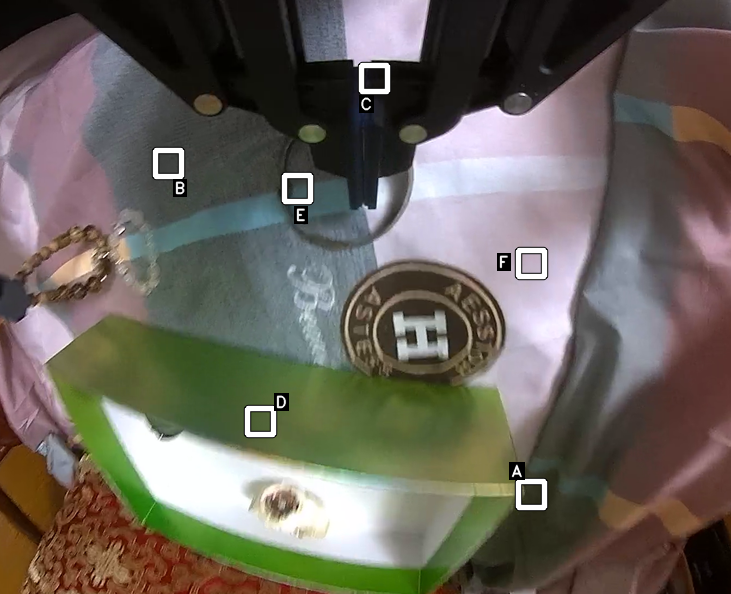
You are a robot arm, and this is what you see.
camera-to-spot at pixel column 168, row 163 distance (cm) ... 13.9
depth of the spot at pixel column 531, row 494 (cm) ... 18.8
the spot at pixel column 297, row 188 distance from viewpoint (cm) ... 14.0
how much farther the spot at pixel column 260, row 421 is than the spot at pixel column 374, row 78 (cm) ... 7.5
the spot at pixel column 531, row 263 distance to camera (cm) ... 13.8
